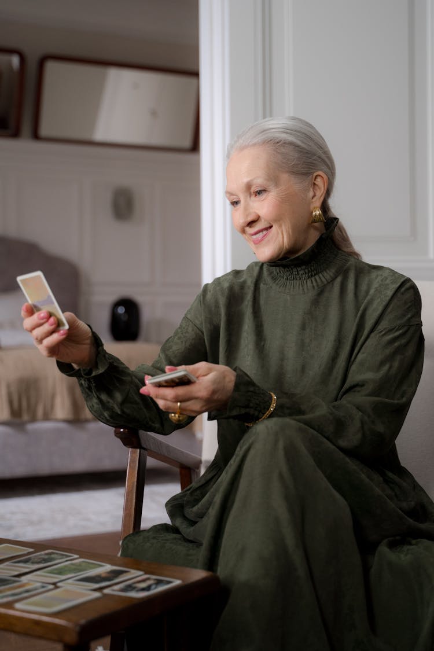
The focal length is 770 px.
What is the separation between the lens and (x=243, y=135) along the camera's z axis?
1763 millimetres

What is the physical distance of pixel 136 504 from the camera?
175 centimetres

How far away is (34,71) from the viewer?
6.65 meters

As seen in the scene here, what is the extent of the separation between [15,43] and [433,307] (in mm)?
5585

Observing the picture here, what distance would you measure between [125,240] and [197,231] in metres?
0.72

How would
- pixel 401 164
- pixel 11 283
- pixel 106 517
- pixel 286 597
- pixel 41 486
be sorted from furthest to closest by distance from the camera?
pixel 11 283 > pixel 41 486 > pixel 106 517 > pixel 401 164 > pixel 286 597

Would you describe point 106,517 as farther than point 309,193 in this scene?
Yes

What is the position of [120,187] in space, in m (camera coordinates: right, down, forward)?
(-0.88, -1.25, 7.00)

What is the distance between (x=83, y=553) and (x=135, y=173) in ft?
19.6

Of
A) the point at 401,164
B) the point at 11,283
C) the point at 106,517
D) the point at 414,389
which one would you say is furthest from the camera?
the point at 11,283

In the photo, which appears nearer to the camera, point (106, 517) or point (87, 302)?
point (106, 517)

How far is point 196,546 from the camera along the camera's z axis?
5.07 ft

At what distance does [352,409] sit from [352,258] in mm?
479

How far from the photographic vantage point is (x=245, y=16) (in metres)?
2.43

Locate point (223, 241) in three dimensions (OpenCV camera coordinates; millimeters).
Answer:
(21, -262, 2395)

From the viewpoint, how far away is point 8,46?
653 centimetres

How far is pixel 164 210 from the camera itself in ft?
23.4

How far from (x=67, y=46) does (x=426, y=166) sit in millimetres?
4913

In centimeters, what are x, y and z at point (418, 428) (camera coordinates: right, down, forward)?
(50, 26, 194)

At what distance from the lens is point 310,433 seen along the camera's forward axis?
1347 mm

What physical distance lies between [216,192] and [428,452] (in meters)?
1.04

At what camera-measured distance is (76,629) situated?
0.98 meters

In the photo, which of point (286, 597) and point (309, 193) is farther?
point (309, 193)
